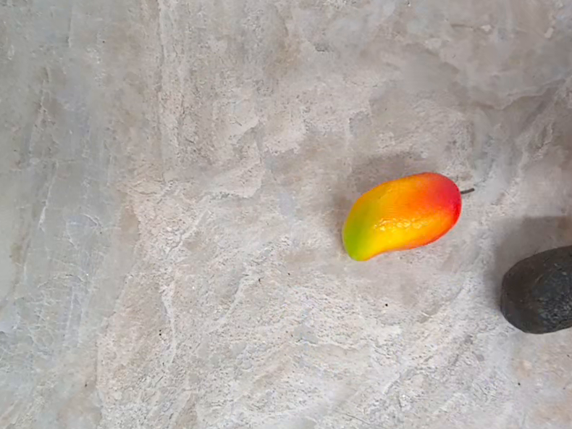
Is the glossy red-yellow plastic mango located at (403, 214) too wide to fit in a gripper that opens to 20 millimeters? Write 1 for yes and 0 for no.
1

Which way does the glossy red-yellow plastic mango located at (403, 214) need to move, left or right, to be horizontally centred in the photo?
left

